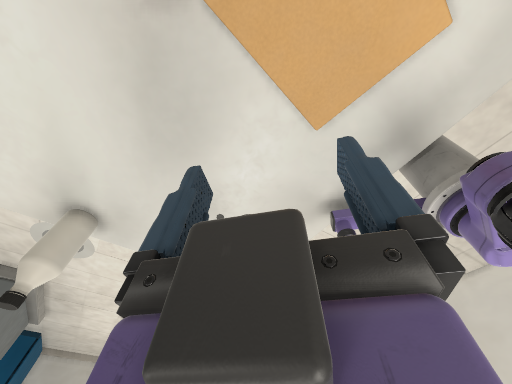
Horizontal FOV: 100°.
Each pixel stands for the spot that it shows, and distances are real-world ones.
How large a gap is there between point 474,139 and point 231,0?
175.1 cm

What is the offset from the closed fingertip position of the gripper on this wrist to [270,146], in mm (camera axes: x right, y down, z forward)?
(19, -71, 262)

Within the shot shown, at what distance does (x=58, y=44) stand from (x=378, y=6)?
0.45 metres

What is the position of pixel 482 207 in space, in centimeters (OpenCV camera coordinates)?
(28.2, 1.9, 27.0)

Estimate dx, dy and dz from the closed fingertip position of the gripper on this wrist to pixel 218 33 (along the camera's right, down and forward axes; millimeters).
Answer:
(-63, -209, 151)

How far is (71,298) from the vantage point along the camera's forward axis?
2.91 meters

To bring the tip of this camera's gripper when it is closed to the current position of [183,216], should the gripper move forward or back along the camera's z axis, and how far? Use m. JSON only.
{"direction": "back", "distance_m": 0.040}

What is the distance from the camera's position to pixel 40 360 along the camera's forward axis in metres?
4.29

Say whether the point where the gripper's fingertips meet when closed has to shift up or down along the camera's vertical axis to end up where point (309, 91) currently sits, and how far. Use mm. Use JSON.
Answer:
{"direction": "up", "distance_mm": 144}

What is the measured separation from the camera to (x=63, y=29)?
0.31 metres

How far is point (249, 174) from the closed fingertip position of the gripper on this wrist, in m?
0.31

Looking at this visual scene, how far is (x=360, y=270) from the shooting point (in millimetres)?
61

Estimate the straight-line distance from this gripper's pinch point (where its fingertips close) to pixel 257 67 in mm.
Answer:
249

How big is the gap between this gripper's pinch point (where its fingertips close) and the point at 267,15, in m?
0.26

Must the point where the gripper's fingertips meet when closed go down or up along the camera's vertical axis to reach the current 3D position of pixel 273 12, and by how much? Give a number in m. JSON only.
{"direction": "up", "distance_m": 0.220}

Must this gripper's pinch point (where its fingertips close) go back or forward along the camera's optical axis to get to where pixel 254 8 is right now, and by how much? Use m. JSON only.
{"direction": "forward", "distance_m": 0.127}

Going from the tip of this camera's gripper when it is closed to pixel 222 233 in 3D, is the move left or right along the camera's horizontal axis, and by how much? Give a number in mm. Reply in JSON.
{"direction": "left", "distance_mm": 18}

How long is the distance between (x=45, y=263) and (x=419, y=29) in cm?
75.5

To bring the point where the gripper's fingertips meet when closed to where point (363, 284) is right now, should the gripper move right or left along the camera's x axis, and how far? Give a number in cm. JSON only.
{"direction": "right", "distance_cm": 2.0}

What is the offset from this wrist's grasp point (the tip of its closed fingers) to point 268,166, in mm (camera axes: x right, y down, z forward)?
(17, -36, 291)
